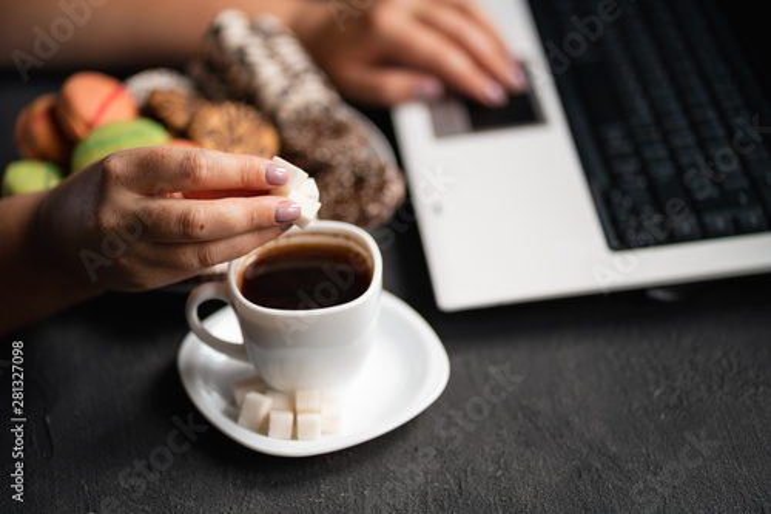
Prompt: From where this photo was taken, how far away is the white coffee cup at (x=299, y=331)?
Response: 47.8 cm.

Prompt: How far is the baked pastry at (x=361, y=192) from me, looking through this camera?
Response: 60.4 cm.

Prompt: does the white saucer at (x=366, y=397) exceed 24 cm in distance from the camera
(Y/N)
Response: Y.

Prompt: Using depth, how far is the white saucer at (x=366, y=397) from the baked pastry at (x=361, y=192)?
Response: 13.2 cm.

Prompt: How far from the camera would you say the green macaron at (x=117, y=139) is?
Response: 58.2 cm.

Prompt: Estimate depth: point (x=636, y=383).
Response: 54.8 cm.

